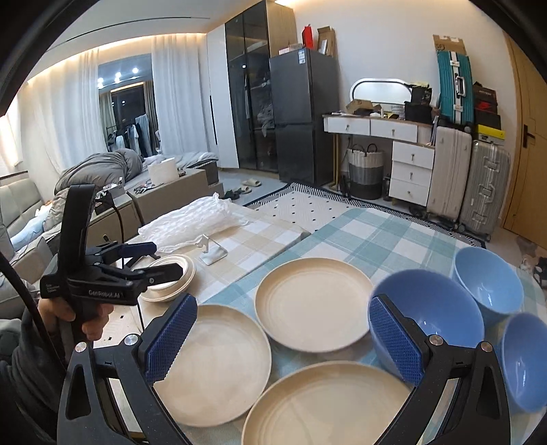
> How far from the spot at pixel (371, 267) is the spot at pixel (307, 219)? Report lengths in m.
~1.170m
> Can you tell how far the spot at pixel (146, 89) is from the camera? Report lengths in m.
~2.387m
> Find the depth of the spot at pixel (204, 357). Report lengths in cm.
~24.0cm
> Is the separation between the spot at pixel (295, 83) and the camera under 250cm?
Yes
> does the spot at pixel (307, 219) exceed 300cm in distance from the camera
No
